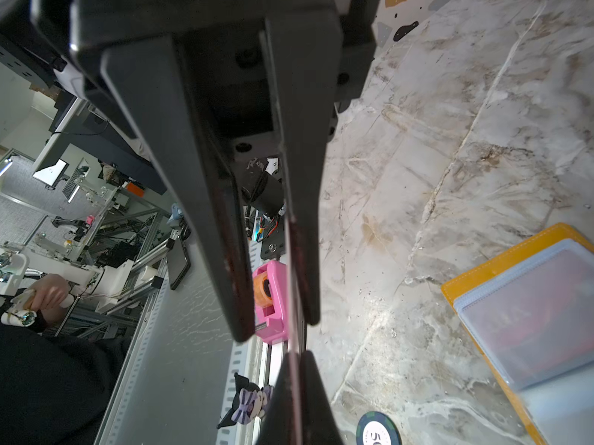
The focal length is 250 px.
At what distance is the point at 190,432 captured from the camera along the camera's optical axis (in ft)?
1.232

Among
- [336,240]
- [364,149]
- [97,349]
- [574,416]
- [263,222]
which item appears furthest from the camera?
[97,349]

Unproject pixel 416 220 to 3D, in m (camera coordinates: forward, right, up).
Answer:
(0.286, 0.136, 0.002)

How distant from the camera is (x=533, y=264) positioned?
0.194 m

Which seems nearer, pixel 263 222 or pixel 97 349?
pixel 263 222

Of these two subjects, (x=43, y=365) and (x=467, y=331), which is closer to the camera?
(x=467, y=331)

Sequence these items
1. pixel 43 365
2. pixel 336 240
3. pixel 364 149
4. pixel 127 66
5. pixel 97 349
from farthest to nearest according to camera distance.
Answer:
pixel 97 349 → pixel 43 365 → pixel 364 149 → pixel 336 240 → pixel 127 66

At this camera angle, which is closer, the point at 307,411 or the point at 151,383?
the point at 307,411

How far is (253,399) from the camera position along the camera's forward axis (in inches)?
10.93

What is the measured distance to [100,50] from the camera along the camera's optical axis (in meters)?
0.065

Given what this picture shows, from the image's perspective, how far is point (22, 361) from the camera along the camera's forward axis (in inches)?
25.35

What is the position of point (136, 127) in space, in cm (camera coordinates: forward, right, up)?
(6.5, -4.1, 2.3)

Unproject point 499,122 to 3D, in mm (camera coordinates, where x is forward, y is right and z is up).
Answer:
(272, 220, 102)

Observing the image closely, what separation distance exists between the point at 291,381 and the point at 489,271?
0.214 m

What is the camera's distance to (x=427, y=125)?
1.101ft

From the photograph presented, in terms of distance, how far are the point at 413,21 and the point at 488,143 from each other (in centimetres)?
37.8

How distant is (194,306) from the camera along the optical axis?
0.531 m

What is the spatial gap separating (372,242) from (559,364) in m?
0.179

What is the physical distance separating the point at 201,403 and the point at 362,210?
36.2 cm

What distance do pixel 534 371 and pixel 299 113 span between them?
223 millimetres

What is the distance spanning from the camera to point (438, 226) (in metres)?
0.267

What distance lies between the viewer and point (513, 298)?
0.192 meters

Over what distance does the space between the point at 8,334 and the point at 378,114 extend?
99.8 cm
